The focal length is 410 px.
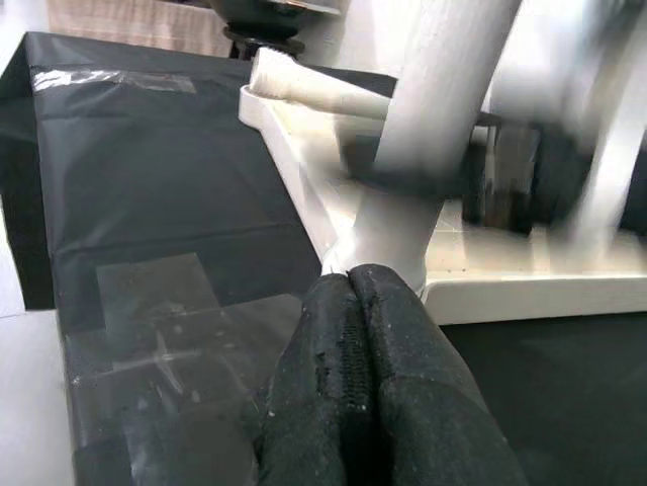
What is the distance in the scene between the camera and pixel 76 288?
0.671 feet

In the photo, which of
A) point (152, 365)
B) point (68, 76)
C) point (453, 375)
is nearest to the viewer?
point (453, 375)

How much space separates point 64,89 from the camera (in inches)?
16.59

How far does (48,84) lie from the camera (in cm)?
42.3

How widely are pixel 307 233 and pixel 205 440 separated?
0.157 meters

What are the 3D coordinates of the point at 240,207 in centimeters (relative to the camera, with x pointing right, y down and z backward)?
(-6.7, -2.8, -30.9)

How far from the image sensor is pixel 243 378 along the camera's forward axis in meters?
0.184

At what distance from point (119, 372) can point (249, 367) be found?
54 mm

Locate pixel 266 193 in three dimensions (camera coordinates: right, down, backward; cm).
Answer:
(-5.0, -4.0, -33.1)

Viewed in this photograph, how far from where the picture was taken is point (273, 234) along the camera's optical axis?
0.287 metres

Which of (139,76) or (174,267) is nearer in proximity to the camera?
(174,267)

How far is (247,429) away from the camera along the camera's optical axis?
0.162 m

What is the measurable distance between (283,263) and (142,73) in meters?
0.406

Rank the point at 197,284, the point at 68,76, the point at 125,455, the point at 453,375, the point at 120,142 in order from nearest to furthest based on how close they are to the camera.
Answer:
the point at 453,375, the point at 125,455, the point at 197,284, the point at 120,142, the point at 68,76

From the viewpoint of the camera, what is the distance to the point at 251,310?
0.722 feet

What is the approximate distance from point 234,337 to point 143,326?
43 millimetres

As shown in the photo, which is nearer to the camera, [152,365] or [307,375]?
[307,375]

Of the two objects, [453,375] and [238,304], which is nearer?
[453,375]

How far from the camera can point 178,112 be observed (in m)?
0.442

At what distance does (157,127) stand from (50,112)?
9.0 cm

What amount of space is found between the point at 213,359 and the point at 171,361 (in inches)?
0.72

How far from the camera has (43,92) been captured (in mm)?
404

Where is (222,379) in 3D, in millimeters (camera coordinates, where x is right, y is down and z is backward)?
(-47, 59, -180)
